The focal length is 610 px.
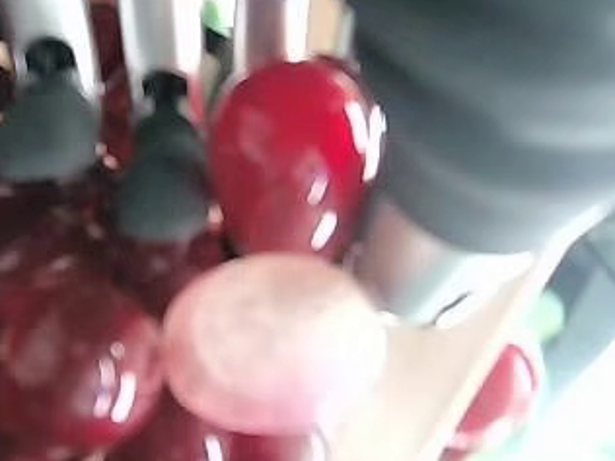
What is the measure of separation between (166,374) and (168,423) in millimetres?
13

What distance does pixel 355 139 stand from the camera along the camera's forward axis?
98mm

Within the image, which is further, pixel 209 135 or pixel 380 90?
pixel 209 135

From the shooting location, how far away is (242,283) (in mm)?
91

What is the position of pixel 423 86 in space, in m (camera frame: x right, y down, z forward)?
(0.012, -0.014, 0.064)

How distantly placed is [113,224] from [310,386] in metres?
0.04

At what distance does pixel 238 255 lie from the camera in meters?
0.10

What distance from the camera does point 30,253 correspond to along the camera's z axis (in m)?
0.10

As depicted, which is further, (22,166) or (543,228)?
(22,166)

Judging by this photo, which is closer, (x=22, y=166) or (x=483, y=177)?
(x=483, y=177)

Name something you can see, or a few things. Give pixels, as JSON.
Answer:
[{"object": "grapes", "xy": [59, 374]}]

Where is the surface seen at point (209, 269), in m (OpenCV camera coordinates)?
(-0.017, 0.007, 0.102)

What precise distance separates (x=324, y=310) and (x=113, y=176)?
50 mm

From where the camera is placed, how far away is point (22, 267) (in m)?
0.10

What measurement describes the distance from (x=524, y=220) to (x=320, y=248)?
3.5 cm

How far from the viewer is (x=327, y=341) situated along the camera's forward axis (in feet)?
0.29

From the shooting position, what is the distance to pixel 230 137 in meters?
0.10

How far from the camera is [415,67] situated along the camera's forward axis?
63 mm
